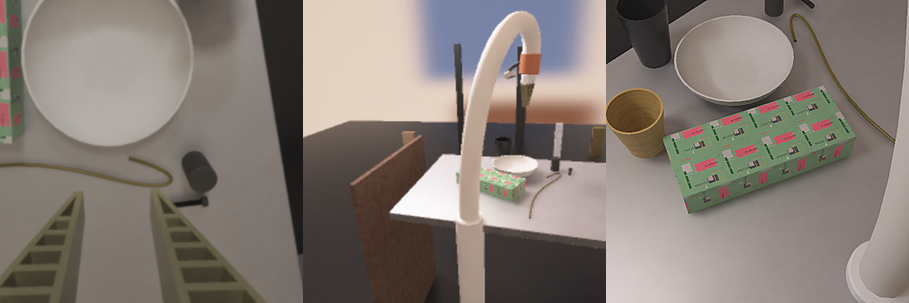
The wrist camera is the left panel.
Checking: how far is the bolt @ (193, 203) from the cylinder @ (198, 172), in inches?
Approx. 3.4 inches
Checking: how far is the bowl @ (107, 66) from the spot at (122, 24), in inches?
Approx. 2.1 inches
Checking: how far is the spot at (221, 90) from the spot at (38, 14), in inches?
Approx. 9.6 inches
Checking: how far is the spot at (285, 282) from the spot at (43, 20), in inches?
Approx. 21.6 inches
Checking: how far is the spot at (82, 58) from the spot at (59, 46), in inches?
Approx. 1.3 inches
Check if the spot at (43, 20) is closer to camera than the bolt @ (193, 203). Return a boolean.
True
